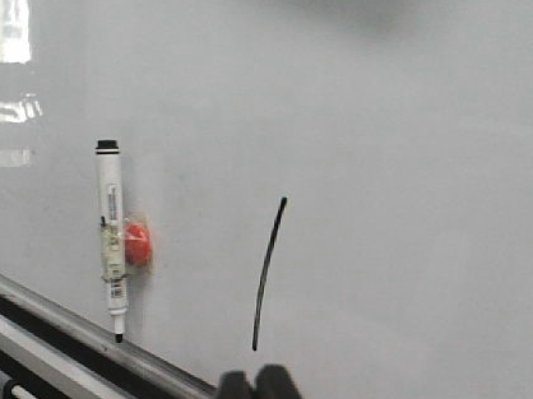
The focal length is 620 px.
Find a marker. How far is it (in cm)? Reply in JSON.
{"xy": [107, 156], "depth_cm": 40.2}
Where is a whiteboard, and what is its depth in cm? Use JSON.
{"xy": [450, 117], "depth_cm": 26.6}
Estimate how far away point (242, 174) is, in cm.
35.2
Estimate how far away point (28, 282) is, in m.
0.549
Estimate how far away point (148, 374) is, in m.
0.440
